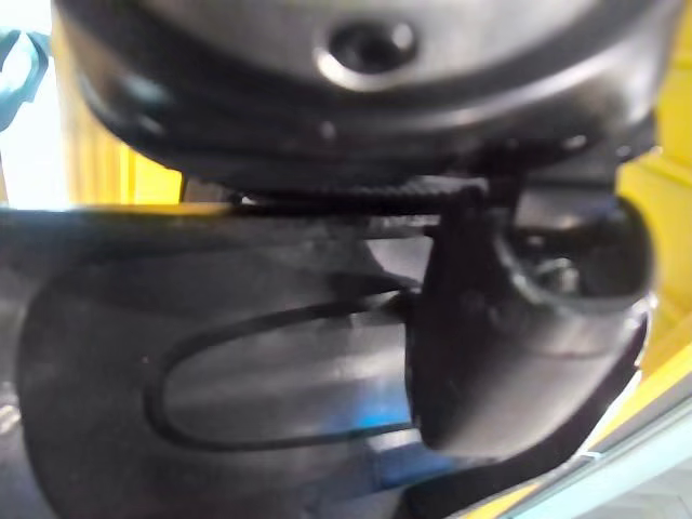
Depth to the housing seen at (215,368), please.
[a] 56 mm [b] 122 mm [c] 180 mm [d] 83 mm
d

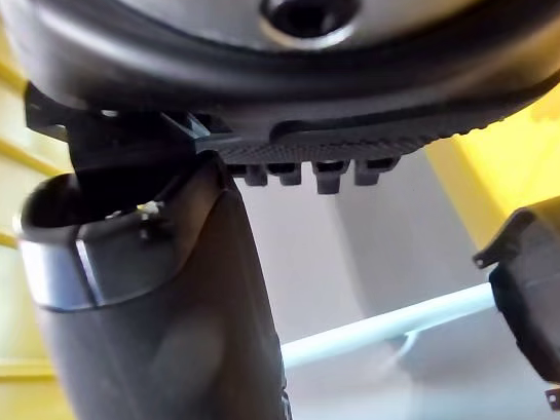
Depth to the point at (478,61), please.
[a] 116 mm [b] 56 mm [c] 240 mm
b

